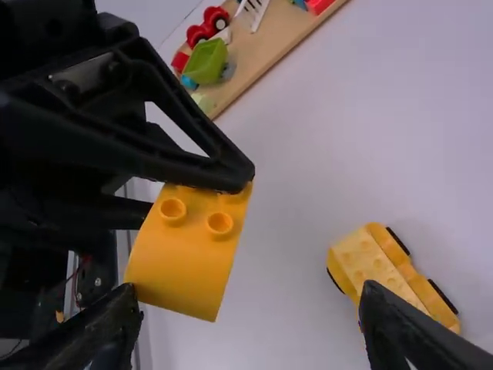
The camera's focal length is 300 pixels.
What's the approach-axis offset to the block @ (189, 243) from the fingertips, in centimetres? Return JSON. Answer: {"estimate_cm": 0.7}
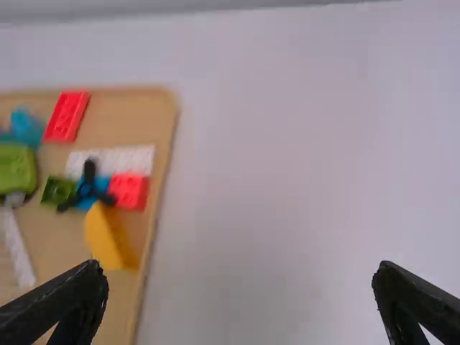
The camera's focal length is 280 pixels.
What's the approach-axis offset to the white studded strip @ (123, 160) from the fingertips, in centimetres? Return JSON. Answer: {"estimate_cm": 18.6}
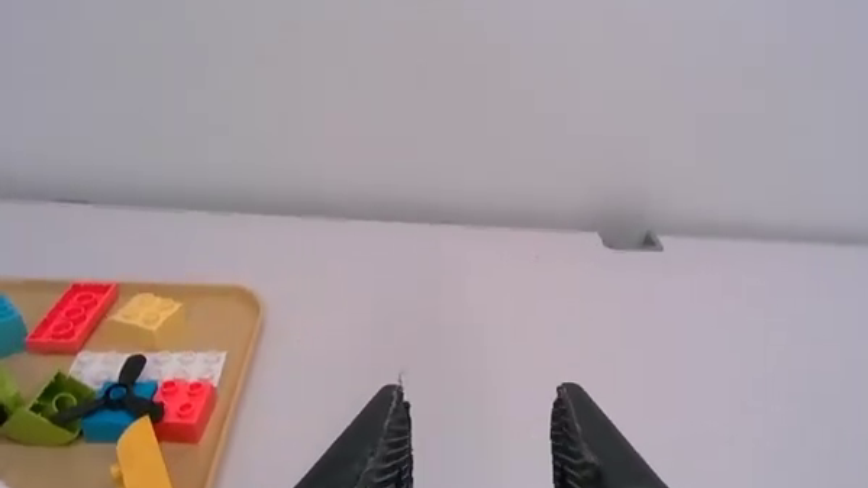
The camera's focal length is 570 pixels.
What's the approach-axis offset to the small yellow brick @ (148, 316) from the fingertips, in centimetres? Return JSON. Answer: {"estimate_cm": 26.4}
